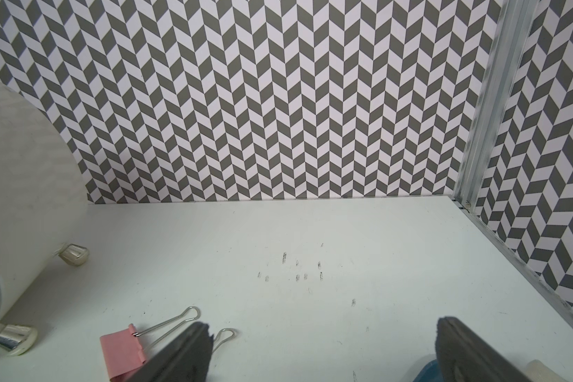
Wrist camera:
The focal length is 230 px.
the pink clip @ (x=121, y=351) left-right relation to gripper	Left
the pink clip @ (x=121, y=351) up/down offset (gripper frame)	12.8 centimeters down
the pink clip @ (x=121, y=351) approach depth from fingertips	6.6 centimeters
